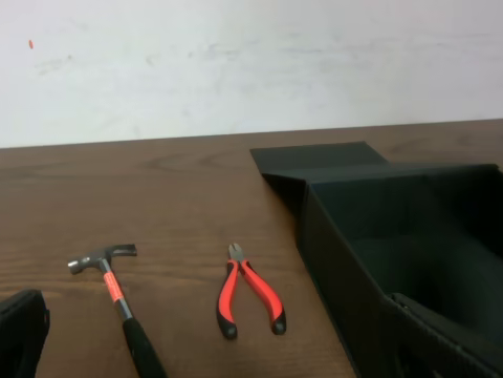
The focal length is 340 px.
Operator: What's the left-right, up-down, front-back correction to get the jaws on the black handle @ (144, 356) (m)?
Robot: Left 0.051 m, down 0.150 m, forward 0.101 m.
Operator: Tell me whether the jaws would still fall short of the hammer once pushed 0.46 m along their axis.
Robot: No.
Operator: Which way is the hammer from the fingertips, left or right, and how far (m)?
Robot: Left 0.116 m.
